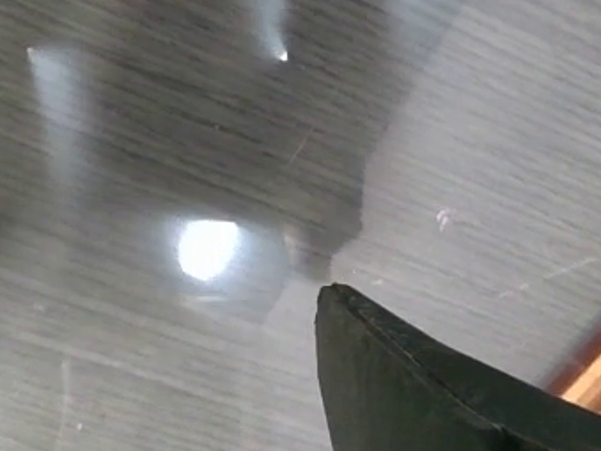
If you measured straight from the spot at pixel 142,295 to the spot at pixel 339,371 with a ruler, what would you get in centimetres? Answer in JSON. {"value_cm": 5.0}
What's the distance from my viewpoint to the spot at pixel 126,368 in centimetres? Answer in JSON. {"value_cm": 17.3}
Which one's further back, the spot at pixel 208,284 or the spot at pixel 339,371? Answer in JSON. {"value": "spot at pixel 208,284"}
For this photo, is the spot at pixel 272,403 or the spot at pixel 158,157 closer to the camera? Answer in JSON. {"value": "spot at pixel 158,157"}
Is the spot at pixel 220,221 less than 10 cm away from where the picture was taken? Answer in JSON. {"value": false}
